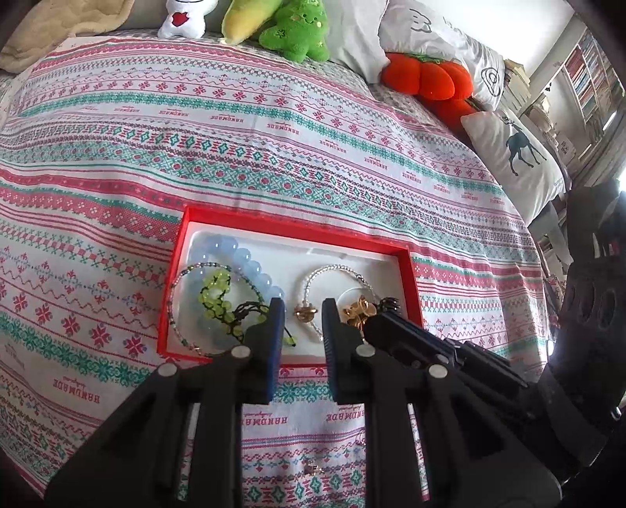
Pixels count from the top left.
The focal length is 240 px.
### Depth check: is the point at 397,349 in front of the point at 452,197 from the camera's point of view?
yes

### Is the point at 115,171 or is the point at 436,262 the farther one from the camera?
the point at 436,262

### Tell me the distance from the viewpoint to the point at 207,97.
25.1 centimeters

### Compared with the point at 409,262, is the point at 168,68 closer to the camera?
no

